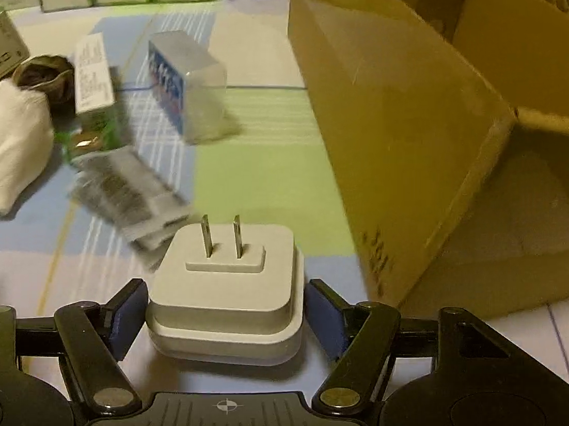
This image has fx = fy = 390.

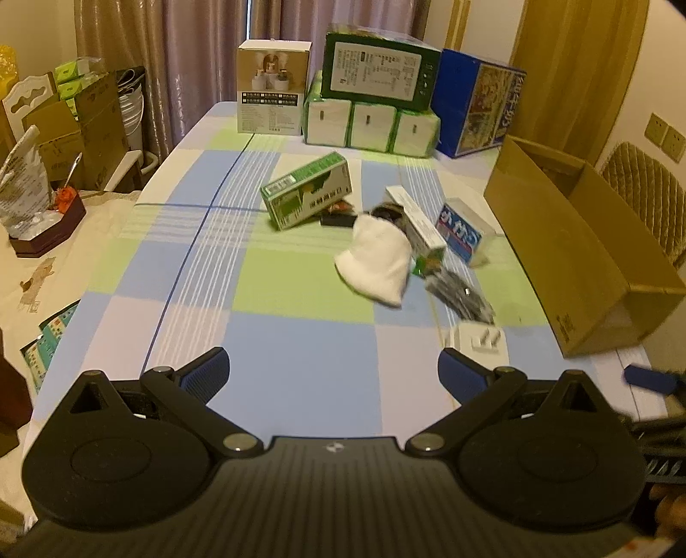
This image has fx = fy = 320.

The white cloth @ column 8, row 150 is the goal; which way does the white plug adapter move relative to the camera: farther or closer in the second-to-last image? Farther.
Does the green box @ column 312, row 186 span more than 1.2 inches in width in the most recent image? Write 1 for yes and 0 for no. 1
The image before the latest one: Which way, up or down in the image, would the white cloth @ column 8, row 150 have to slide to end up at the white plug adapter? Down.
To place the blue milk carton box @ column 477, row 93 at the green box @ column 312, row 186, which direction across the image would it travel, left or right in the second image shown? Left.
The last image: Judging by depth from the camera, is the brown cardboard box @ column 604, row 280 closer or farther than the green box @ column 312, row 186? Closer.
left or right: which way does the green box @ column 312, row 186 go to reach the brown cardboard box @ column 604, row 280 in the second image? Right.
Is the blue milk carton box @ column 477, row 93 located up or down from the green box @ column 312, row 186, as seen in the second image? Up.
